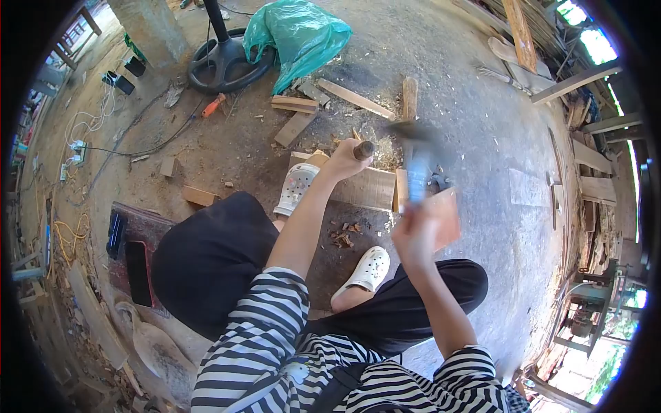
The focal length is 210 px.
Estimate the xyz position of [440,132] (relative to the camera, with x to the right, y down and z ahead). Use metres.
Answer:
(0.463, -0.343, 0.767)

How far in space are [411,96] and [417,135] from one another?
0.159 metres

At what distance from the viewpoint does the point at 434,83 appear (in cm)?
77.9

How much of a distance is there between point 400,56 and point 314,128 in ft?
1.908

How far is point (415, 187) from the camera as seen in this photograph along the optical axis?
738mm

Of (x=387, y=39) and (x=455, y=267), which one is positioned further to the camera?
(x=387, y=39)

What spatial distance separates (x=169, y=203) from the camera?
590 mm

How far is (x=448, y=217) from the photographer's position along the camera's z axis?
73.6 cm

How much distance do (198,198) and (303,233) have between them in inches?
17.84

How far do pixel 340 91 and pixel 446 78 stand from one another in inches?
24.03

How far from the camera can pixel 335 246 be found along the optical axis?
2.222 feet

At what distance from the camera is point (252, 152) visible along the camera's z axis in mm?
645

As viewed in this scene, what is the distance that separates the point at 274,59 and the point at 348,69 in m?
0.297

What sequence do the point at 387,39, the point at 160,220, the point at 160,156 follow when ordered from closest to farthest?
the point at 160,220 → the point at 160,156 → the point at 387,39

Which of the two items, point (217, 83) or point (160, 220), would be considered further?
point (217, 83)

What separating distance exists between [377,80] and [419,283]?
0.773 m

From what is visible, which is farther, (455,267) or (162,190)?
(162,190)

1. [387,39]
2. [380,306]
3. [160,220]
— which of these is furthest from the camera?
[387,39]

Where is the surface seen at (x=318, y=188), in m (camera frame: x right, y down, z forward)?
(-0.023, -0.045, 0.378)

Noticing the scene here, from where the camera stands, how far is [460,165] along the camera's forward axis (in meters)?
0.785

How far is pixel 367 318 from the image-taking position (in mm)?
438

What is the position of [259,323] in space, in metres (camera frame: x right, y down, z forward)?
(-0.083, 0.128, 0.211)

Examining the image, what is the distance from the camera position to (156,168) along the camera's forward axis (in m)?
0.579
